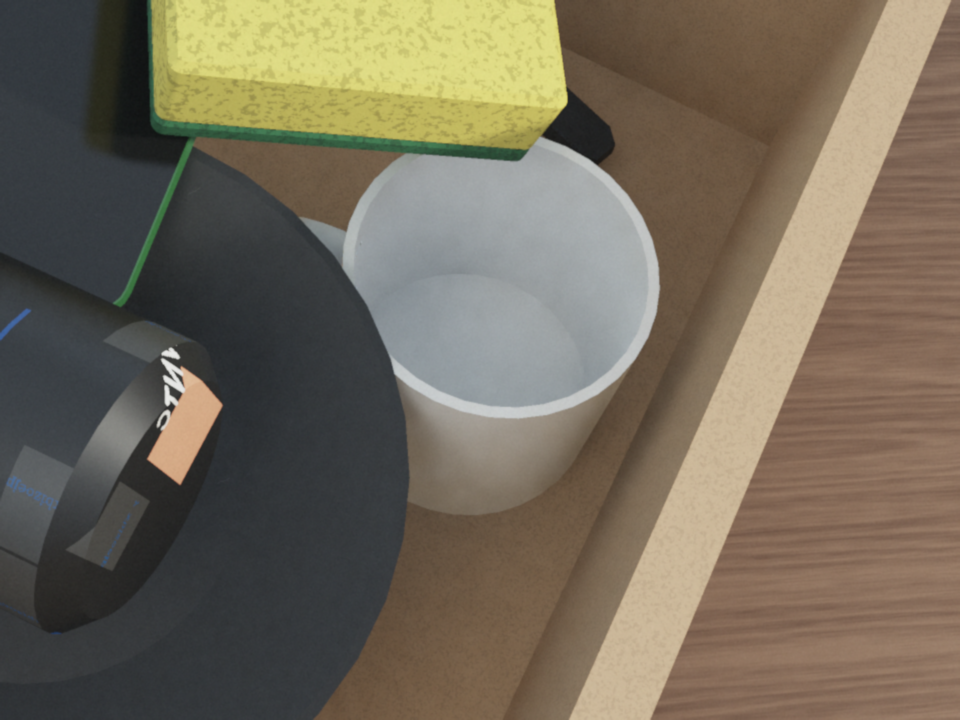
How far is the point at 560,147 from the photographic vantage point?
393 mm

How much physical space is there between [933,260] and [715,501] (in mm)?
266

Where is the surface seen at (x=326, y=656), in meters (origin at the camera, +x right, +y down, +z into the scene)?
(-0.038, 0.073, 0.338)

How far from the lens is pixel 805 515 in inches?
18.20

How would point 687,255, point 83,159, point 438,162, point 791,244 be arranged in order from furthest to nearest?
point 687,255, point 438,162, point 83,159, point 791,244

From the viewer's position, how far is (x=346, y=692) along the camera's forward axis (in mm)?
418

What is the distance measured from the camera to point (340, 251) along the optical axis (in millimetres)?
387

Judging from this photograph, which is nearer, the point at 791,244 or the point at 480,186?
the point at 791,244

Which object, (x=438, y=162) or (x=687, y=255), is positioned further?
(x=687, y=255)

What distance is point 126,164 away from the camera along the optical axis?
1.145 ft

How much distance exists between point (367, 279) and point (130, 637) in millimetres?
138

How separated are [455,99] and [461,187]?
8.3 centimetres

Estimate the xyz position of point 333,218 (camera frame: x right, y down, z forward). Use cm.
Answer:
(-5.1, -4.9, 47.9)

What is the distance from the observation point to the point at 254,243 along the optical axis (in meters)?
0.37

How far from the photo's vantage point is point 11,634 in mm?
338

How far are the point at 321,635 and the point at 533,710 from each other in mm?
55

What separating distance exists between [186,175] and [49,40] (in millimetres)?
47

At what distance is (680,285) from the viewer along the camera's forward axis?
48.6cm

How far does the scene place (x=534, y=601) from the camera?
436 mm

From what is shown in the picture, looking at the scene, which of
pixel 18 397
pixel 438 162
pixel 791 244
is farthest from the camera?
pixel 438 162

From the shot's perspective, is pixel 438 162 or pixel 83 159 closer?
pixel 83 159

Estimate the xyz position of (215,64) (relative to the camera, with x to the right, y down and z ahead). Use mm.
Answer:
(-60, -67, 311)

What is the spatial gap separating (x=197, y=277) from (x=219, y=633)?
9.4 centimetres
